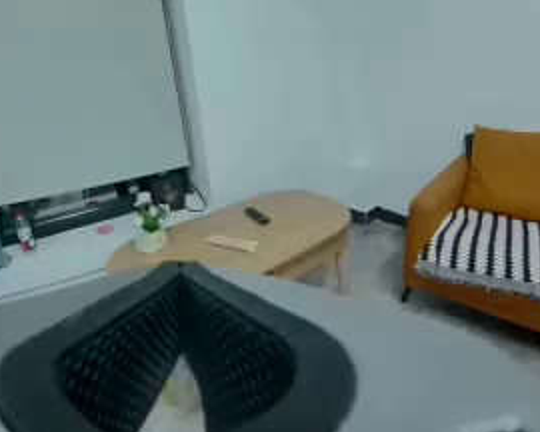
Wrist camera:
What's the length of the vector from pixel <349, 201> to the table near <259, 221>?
Around 1.1 meters.

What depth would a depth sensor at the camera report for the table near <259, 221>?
Around 1.3 meters.

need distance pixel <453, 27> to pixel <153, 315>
Around 1.8 meters.

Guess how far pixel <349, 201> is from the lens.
Around 2.2 meters.

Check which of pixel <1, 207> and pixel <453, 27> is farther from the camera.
Pixel <453, 27>.

